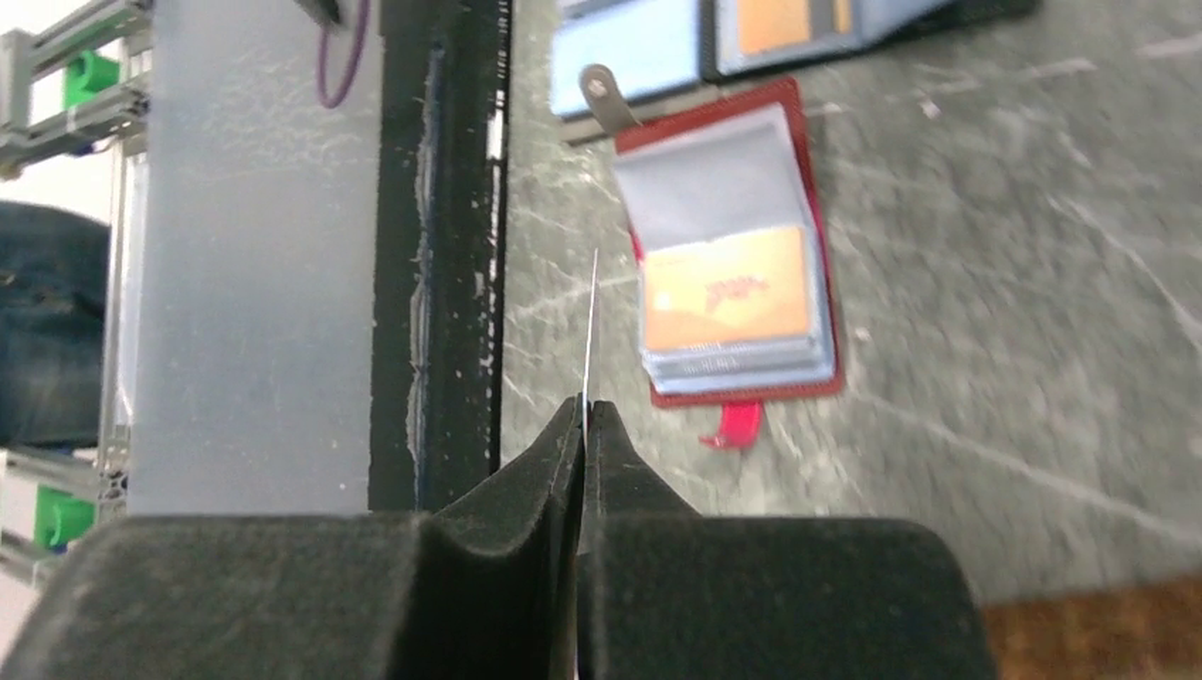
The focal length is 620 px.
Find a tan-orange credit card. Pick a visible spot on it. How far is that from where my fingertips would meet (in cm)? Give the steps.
Where the fingertips would meet: pixel (588, 414), depth ≈ 14.9 cm
Tan-orange credit card: pixel (727, 284), depth ≈ 31.5 cm
Forward = object depth − fingertip depth = 31.5 − 14.9 = 16.6 cm
Right of the fingertips ≈ 6.5 cm
Down from the fingertips ≈ -4.6 cm
Total distance = √(forward² + right² + down²) = √(16.6² + 6.5² + (-4.6)²) = 18.4 cm
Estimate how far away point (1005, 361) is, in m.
0.270
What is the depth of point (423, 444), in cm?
43.9
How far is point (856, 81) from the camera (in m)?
0.308
